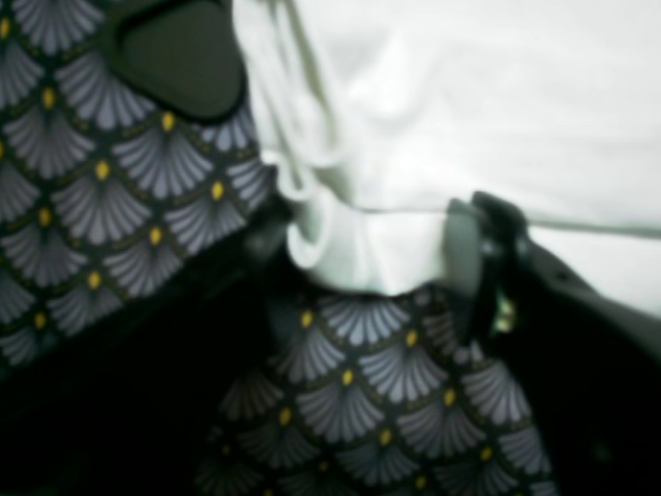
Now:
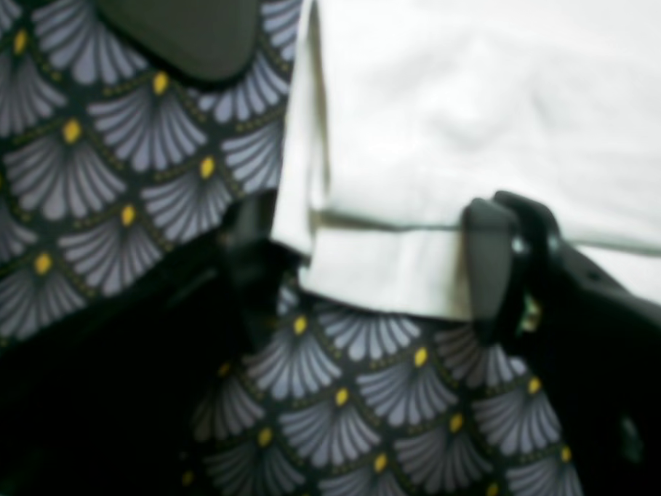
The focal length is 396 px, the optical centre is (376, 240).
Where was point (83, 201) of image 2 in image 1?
[118, 227]
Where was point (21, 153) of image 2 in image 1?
[66, 192]
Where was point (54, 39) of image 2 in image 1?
[78, 95]
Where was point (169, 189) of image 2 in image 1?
[187, 211]
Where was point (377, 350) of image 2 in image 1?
[374, 335]
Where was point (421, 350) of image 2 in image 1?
[411, 332]
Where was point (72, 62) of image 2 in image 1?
[95, 112]
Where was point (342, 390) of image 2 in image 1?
[347, 372]
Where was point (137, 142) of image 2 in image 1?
[155, 173]
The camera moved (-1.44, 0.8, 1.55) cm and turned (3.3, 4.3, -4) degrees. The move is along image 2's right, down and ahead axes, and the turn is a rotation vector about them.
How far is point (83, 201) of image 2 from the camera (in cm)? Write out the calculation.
Match in image 1: (118, 227)
Lens distortion: small
With the camera's turn undone = (118, 227) rotated by (-3.3, -4.3, 4) degrees = (75, 230)
Shift in y = 230 − 201 = 29 px
Pixels from centre = 230 − 240 = -10 px
Depth = (focal length × move down − pixels from centre × move ahead) / shift = (396 × 0.8 − (-10) × 1.55) / 29 = (316.8 − (-15.5)) / 29 = 332.3 / 29 = 11.5 cm
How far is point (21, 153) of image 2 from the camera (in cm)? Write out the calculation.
Match in image 1: (66, 192)
Lens distortion: small
With the camera's turn undone = (66, 192) rotated by (-3.3, -4.3, 4) degrees = (21, 189)
Shift in y = 189 − 153 = 36 px
Pixels from centre = 189 − 240 = -51 px
Depth = (focal length × move down − pixels from centre × move ahead) / shift = (396 × 0.8 − (-51) × 1.55) / 36 = (316.8 − (-79.05)) / 36 = 395.85 / 36 = 11.0 cm
